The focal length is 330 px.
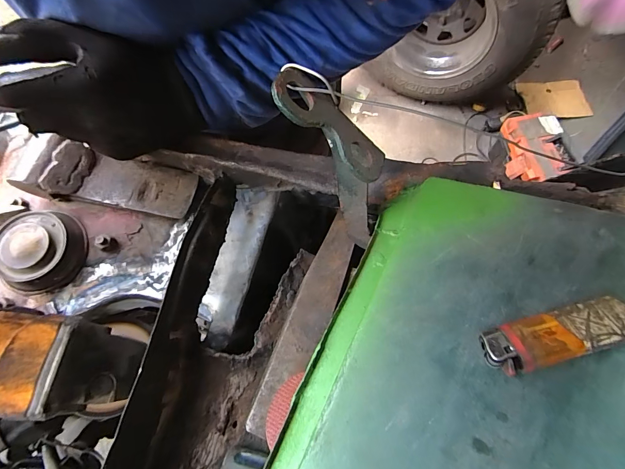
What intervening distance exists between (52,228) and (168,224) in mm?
95

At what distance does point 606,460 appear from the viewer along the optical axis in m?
0.15

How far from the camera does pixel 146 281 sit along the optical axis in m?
0.32

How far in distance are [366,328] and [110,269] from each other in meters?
0.25

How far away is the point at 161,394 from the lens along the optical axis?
0.849ft

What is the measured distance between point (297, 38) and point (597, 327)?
0.950 ft

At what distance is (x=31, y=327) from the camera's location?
233mm

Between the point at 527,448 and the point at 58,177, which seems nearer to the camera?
the point at 527,448

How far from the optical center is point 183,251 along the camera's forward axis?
0.28 m

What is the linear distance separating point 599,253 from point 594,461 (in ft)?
0.37

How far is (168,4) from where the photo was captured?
231mm

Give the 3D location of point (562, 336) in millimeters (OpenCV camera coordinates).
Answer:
(130, 53, 171)

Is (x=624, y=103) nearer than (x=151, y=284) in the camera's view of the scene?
No

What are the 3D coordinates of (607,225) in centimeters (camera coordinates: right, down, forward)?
(18.6, -0.6, 20.5)

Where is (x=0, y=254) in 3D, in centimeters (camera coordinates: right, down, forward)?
(-27.0, 1.7, 29.8)

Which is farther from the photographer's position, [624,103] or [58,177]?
[624,103]

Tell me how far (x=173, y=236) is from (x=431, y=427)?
10.95 inches

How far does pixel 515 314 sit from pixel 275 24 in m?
0.28

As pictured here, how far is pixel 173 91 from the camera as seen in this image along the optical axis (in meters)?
0.29

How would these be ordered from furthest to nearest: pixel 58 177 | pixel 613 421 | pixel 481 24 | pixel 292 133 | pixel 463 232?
pixel 481 24
pixel 292 133
pixel 58 177
pixel 463 232
pixel 613 421

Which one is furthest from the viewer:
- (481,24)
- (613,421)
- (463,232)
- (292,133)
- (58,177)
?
(481,24)

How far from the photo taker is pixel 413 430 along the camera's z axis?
0.17 m

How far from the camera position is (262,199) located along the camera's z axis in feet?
1.18
